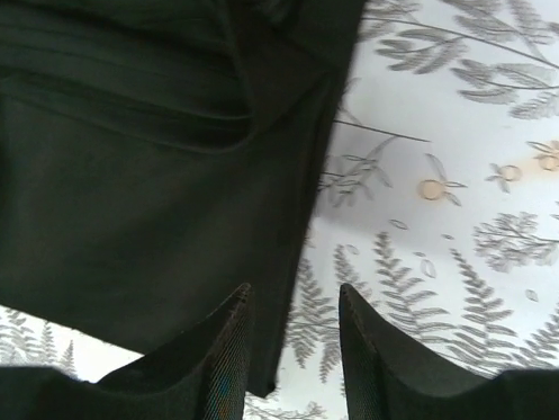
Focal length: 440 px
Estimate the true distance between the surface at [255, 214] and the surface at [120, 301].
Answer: 9.7 cm
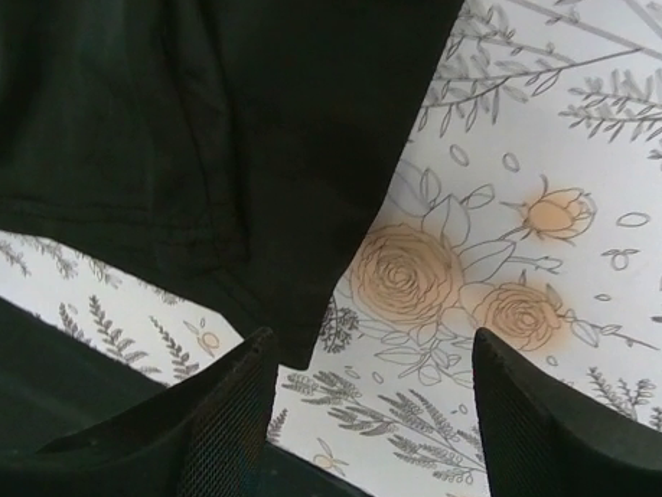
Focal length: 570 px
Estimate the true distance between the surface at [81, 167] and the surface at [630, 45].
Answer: 18.5 cm
